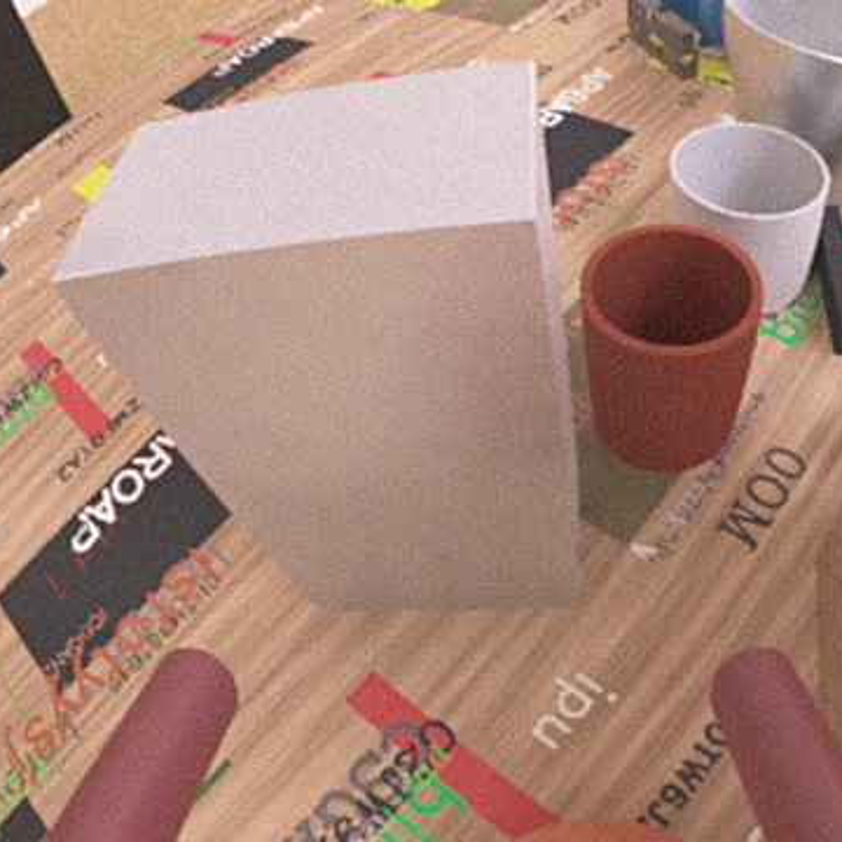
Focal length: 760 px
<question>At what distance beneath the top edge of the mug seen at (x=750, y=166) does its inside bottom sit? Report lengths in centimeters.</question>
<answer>6.0</answer>
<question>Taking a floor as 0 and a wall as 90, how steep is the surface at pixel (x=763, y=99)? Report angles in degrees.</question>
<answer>81</answer>
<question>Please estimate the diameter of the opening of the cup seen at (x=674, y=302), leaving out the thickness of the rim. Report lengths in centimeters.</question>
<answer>6.1</answer>
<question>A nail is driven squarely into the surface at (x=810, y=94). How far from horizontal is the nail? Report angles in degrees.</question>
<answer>6</answer>
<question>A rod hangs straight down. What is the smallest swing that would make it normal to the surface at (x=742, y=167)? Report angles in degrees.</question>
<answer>89</answer>
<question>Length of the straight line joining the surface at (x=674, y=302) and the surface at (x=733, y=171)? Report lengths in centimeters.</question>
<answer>11.1</answer>
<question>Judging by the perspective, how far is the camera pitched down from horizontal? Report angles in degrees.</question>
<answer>52</answer>
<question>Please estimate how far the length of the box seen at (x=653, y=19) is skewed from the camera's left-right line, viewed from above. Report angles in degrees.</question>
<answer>73</answer>
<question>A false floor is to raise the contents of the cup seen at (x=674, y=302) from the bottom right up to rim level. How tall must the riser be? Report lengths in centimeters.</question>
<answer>7.4</answer>
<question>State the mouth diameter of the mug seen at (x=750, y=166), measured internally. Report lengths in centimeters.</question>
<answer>7.4</answer>
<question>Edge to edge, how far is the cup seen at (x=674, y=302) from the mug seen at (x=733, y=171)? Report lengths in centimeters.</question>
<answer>3.3</answer>
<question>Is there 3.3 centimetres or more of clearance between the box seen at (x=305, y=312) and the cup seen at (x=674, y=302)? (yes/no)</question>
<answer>no</answer>
